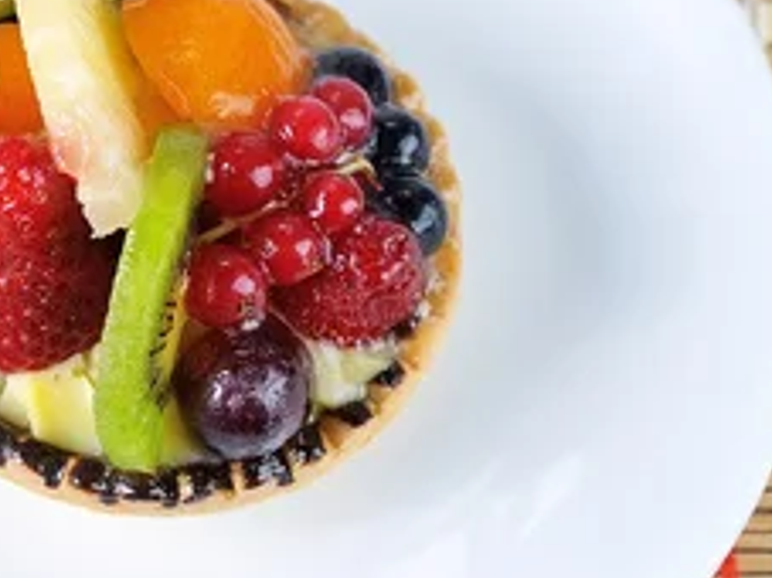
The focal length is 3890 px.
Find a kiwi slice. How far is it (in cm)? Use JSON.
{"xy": [147, 307], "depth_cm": 52.7}
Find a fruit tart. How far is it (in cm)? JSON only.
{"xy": [147, 222], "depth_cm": 52.9}
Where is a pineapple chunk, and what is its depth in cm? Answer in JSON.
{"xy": [86, 93], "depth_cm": 53.9}
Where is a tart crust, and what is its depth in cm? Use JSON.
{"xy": [198, 477], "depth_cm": 54.7}
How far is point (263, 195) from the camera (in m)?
0.543
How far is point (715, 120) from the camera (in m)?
0.589
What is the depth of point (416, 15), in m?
0.609
